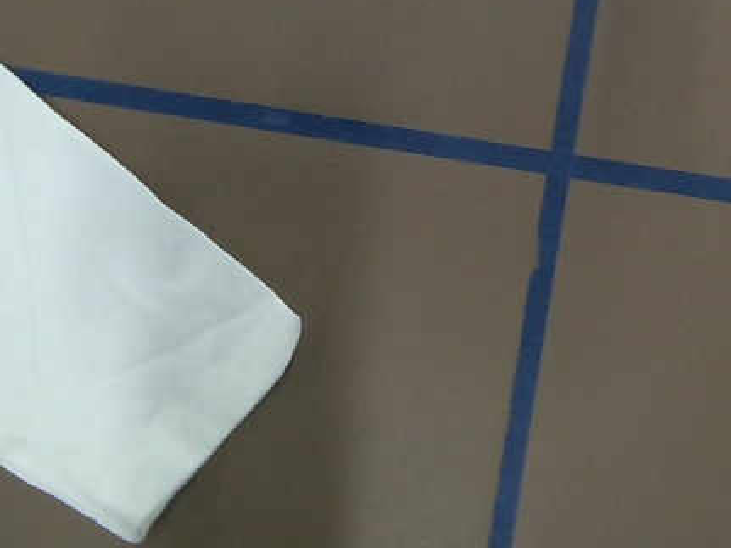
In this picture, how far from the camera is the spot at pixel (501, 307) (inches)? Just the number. 13.0
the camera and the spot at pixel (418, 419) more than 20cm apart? Yep
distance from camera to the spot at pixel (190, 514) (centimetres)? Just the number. 34.7
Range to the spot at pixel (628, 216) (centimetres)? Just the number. 32.3
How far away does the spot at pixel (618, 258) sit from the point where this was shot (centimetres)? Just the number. 32.5
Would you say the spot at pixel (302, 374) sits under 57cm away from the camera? Yep
